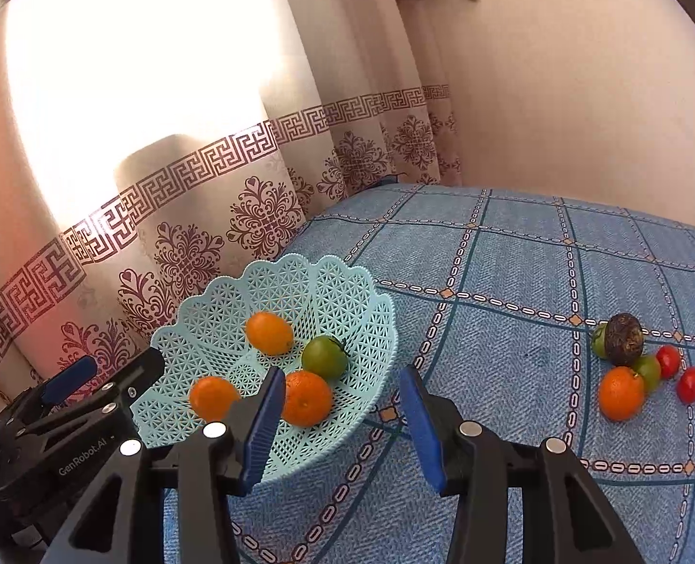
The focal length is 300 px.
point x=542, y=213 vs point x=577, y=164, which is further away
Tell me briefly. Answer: My answer is point x=577, y=164.
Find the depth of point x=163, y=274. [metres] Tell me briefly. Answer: Its depth is about 0.340 m.
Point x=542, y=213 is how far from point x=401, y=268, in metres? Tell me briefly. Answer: Roughly 0.237 m.
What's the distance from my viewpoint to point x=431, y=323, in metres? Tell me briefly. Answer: Close to 0.246 m.
